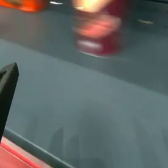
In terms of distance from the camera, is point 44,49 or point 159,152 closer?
point 159,152

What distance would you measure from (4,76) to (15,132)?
0.131 meters

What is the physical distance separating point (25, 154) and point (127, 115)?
12.2 centimetres

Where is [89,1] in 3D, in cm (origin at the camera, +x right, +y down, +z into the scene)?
(0.7, -11.0, 25.9)

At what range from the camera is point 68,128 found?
0.715ft

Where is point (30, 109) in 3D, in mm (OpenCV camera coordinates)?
(-63, 30, 234)

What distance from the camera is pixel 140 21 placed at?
0.375 meters

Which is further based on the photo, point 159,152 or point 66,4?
point 66,4

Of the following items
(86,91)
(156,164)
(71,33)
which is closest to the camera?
(156,164)

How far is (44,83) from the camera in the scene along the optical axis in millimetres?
262

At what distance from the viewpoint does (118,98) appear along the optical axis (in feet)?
0.822

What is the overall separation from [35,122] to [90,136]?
0.063 m

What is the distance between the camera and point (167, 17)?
0.347 meters

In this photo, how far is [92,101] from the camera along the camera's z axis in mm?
246

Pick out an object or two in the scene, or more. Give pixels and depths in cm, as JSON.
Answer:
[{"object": "grey shelf board", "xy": [89, 118], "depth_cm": 22.7}]

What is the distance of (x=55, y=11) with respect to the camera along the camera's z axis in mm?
428

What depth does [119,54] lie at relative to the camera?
322 millimetres

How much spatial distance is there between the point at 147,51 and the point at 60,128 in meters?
0.200
